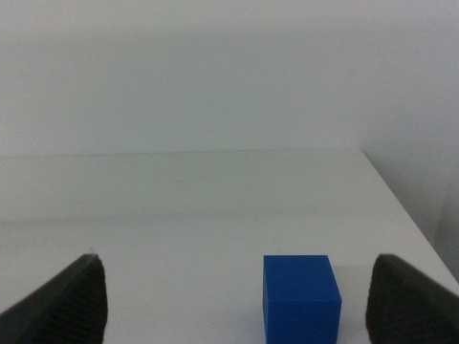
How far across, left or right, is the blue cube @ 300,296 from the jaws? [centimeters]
Best guess: 5.4 centimeters right.
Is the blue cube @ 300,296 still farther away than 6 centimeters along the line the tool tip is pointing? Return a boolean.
True
